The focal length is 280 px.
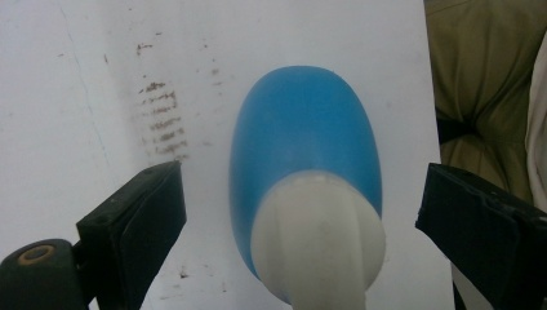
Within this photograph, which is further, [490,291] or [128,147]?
[128,147]

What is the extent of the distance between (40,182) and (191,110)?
16.0 centimetres

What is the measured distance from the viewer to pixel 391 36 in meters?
0.24

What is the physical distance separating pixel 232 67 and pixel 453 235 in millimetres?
209

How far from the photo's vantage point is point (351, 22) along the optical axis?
237mm

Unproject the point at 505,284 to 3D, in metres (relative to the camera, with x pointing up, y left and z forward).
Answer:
(-0.031, -0.055, 0.066)

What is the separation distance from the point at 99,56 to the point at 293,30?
169 millimetres

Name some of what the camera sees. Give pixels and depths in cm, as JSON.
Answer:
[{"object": "white cap", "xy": [316, 235], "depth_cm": 5.9}]

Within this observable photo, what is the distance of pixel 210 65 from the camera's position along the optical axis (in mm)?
242

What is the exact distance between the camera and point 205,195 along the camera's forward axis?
0.26 meters

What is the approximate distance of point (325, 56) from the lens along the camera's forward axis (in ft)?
0.79

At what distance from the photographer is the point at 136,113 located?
249 millimetres

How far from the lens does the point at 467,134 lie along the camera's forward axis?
44.0 centimetres

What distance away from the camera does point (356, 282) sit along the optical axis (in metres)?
0.05

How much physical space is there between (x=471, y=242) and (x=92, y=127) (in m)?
0.28

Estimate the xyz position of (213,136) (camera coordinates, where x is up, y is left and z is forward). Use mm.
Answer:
(17, 54, 252)

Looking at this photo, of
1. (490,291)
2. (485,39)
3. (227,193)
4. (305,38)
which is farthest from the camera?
(485,39)

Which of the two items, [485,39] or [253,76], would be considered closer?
[253,76]
